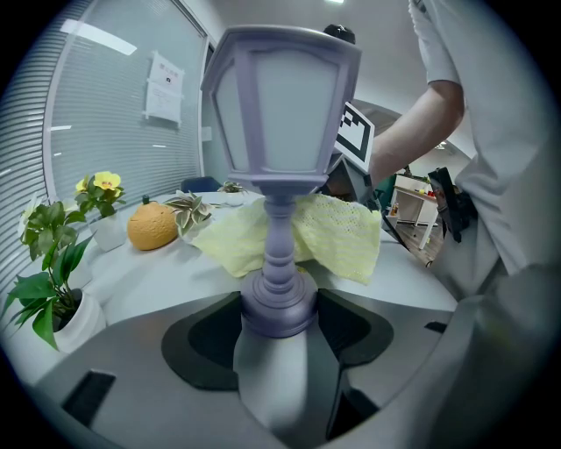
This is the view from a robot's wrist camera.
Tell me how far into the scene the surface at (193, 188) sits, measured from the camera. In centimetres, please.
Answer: 81.3 cm
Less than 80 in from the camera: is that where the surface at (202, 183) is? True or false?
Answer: true
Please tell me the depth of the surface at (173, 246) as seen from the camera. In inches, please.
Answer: 7.3 in
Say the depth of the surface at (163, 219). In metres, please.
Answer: 0.177 m
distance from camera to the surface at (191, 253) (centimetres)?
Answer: 17.6 cm
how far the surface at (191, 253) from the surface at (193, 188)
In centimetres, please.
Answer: 85.4 cm
